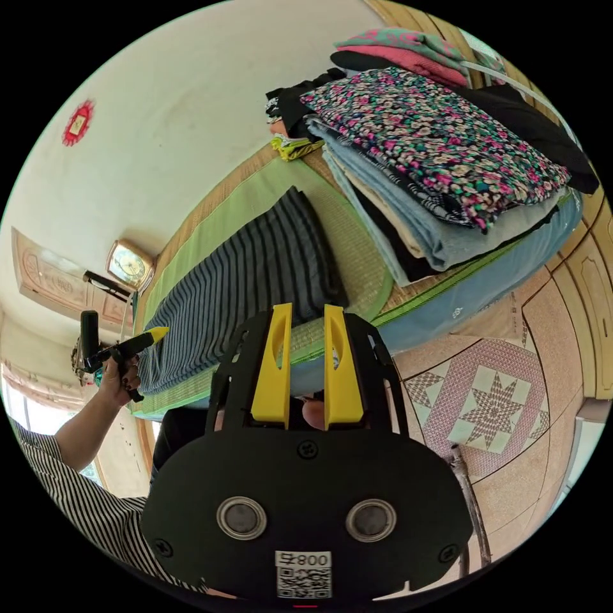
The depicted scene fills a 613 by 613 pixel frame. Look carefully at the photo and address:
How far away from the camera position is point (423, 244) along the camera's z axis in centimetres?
12.7
